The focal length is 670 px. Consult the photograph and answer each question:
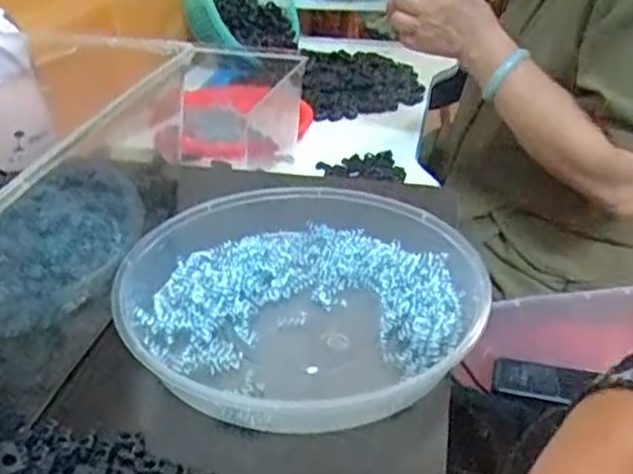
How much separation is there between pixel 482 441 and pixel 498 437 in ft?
0.063

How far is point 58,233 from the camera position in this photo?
16.29 inches

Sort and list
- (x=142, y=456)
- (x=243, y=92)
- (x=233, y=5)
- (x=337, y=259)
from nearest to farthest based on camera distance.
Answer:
(x=142, y=456)
(x=337, y=259)
(x=243, y=92)
(x=233, y=5)

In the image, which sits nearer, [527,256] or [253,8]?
[527,256]

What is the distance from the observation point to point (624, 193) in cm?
69.1

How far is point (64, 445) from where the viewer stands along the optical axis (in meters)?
0.349

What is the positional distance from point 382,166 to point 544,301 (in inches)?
11.04

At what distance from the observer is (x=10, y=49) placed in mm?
544

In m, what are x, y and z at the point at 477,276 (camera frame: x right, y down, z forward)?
(0.105, 0.026, 0.438)

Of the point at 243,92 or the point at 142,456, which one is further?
the point at 243,92

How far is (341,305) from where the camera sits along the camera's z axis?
45.6 cm

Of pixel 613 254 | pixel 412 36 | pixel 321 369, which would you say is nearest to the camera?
pixel 321 369

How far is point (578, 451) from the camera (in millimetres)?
260

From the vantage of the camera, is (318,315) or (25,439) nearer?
(25,439)

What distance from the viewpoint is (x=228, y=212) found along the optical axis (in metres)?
0.535

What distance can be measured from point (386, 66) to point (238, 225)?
27.97 inches

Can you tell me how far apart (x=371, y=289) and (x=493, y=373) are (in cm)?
28.5

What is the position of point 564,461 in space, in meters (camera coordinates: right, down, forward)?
(0.095, 0.086, 0.257)

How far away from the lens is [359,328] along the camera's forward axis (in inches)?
17.17

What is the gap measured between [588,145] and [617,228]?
16.6 cm

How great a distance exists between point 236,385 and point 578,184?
0.494 m

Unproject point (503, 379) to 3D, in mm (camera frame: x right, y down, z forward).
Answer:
(187, 142, 670)

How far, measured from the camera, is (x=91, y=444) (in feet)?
1.151
